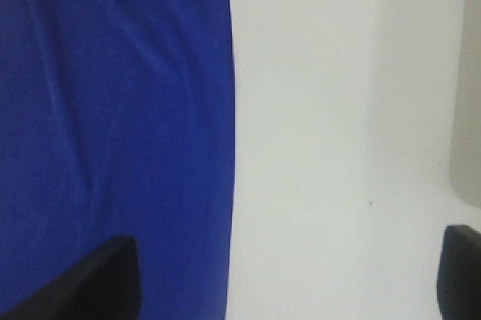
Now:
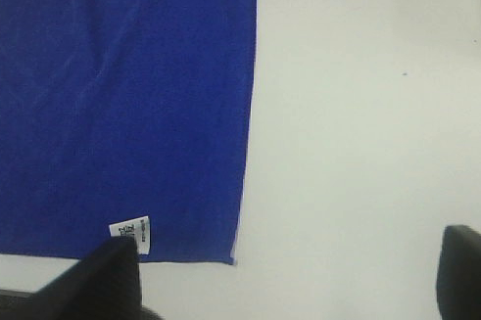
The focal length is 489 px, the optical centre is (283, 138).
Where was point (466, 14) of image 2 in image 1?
[437, 130]
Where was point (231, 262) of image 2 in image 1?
out of view
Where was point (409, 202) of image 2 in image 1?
out of view
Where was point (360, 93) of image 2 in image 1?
[329, 223]
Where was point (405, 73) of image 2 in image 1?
[371, 201]
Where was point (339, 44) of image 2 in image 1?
[314, 165]
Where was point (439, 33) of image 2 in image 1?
[408, 154]
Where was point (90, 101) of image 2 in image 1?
[87, 233]
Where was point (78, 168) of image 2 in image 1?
hidden
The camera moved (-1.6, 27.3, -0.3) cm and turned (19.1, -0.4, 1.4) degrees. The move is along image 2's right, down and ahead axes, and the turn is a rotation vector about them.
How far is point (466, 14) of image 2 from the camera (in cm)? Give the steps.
Match in image 1: (437, 130)
Lens distortion: small
Corrected for the turn = (437, 130) rotated by (-19.1, 0.4, -1.4) degrees = (451, 294)
Parallax in y = 294 - 14 = 280 px
Pixels from centre = 294 - 138 = 156 px
Depth = (focal length * move down - pixels from centre * move ahead) / parallax = (489 * 27.3 - 156 * (-0.3)) / 280 = (13349.7 - (-46.8)) / 280 = 13396.5 / 280 = 47.8 cm
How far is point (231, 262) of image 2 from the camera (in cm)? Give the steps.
Match in image 1: out of view, so can't triangulate
Depth by eye ≈ 34.4 cm
